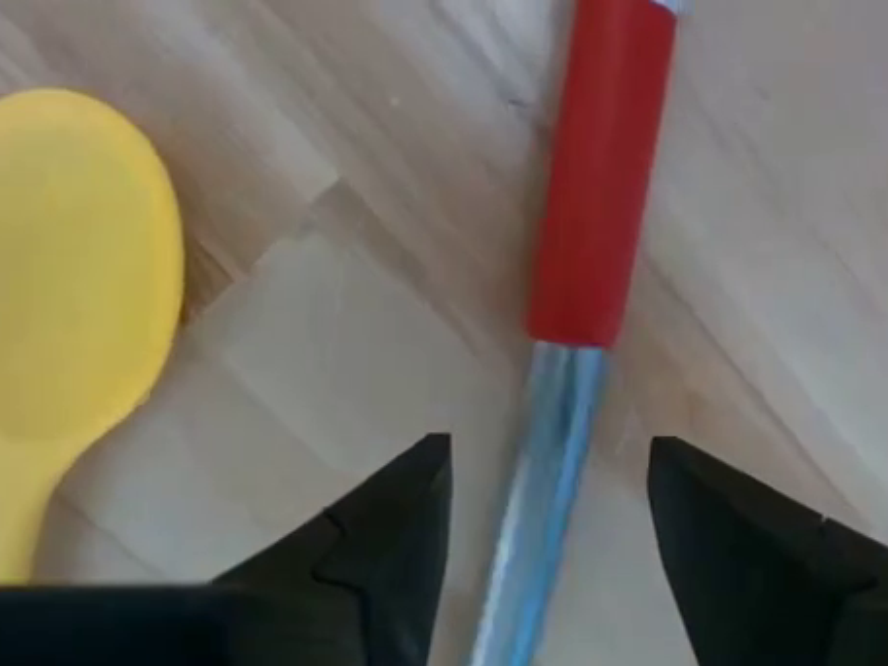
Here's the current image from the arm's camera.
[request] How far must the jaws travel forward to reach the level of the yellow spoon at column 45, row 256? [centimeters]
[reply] ~1.2 cm
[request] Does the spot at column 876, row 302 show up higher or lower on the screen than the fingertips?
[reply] higher
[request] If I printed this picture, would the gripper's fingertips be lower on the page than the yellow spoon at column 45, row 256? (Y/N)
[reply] Y
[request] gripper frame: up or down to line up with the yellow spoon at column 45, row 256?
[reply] up
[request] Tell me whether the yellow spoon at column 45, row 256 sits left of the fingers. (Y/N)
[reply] Y
